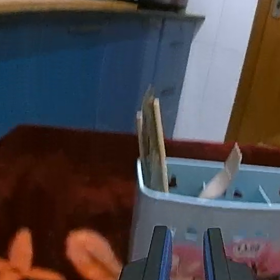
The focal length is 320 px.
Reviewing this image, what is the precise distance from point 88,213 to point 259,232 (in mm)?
202

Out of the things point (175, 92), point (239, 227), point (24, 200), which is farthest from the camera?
point (175, 92)

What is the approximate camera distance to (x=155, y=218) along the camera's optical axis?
24.3 cm

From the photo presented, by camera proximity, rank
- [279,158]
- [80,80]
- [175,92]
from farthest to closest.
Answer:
[175,92]
[80,80]
[279,158]

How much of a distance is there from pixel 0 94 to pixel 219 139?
128.2 centimetres

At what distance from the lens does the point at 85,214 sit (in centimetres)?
36.3

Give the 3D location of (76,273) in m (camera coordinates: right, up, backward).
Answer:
(-0.069, -0.135, -0.303)

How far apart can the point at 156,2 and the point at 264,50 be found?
56.0cm

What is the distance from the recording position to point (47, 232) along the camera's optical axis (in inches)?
12.95

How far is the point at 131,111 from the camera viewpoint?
4.240 feet

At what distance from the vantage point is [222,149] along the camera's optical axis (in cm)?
57.0

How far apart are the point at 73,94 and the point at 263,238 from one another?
30.26 inches

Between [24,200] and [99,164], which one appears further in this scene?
[99,164]

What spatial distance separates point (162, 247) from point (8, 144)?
444 millimetres

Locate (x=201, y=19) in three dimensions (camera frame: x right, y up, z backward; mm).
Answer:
(302, 620, -1532)

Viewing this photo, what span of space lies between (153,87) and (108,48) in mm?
432

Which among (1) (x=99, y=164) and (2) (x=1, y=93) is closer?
(1) (x=99, y=164)

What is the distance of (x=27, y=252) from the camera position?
1.005 ft

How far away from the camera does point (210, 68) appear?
1606mm

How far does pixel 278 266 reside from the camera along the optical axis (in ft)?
0.902

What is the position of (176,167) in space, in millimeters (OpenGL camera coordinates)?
(33, -25, -289)

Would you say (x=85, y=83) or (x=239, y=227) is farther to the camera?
(x=85, y=83)

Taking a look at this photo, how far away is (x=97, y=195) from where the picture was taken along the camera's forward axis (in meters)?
0.401
